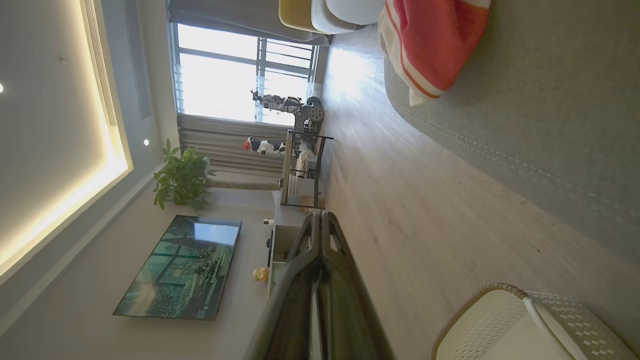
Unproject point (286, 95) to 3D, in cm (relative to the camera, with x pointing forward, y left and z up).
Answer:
(360.9, 46.5, 122.2)

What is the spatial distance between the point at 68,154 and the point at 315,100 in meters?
2.853

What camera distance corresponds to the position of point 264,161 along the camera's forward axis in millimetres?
3912

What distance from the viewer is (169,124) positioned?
3693 mm

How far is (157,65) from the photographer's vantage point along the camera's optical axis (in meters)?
3.322

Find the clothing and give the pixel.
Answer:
(435, 40)

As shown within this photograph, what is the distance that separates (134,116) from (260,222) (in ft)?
7.230

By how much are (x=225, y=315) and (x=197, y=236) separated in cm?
94.4

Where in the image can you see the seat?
[550, 100]

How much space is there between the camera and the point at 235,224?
2.794m

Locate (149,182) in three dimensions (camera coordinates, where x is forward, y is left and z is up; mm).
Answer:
(3452, 2377, -40)

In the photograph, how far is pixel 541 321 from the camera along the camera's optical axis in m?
0.315

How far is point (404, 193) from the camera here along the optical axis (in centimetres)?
97.8

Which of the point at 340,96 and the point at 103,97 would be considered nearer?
the point at 340,96

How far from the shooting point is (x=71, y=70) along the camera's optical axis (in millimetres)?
2387

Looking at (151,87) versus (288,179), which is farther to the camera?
(151,87)

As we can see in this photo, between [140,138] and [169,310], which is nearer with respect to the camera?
[169,310]

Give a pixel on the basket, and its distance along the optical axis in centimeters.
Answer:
(500, 319), 38.9 centimeters

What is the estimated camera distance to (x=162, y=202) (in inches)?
116.96

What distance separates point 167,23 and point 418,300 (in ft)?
13.165
